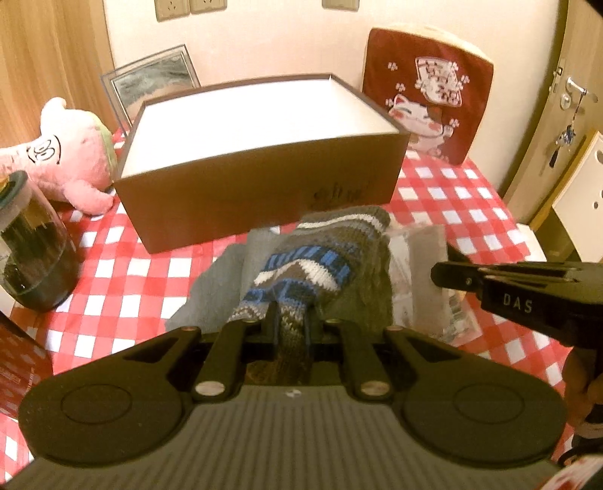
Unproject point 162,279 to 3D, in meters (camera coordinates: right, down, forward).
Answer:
(-0.153, 0.048, 0.301)

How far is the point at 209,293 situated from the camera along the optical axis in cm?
24.6

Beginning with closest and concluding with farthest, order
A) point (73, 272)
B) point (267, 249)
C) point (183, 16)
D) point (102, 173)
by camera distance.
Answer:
point (267, 249)
point (73, 272)
point (102, 173)
point (183, 16)

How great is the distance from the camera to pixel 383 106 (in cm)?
46.2

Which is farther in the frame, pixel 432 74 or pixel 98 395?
pixel 432 74

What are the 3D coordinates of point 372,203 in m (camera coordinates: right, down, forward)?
(0.110, -0.049, 0.378)

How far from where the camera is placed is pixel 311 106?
0.490 meters

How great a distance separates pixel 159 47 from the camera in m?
0.501

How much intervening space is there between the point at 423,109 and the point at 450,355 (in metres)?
0.483

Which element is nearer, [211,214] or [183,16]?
[211,214]

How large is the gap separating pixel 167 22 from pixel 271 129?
0.396 meters

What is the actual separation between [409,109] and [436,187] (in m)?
0.153

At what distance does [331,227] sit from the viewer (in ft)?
0.594

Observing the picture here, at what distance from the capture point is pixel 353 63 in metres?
0.577

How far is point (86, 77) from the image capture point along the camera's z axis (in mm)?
405

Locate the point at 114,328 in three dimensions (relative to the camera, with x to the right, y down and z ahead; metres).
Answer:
(-0.199, 0.099, 0.254)

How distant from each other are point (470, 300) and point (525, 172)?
2.526ft

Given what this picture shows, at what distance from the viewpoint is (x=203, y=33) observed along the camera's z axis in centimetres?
49.6

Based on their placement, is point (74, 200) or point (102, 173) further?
point (102, 173)

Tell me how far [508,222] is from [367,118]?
0.953ft

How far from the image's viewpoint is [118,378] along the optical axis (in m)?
0.055

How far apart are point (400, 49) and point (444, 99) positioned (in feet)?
0.376

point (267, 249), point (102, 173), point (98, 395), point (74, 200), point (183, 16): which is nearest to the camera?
point (98, 395)
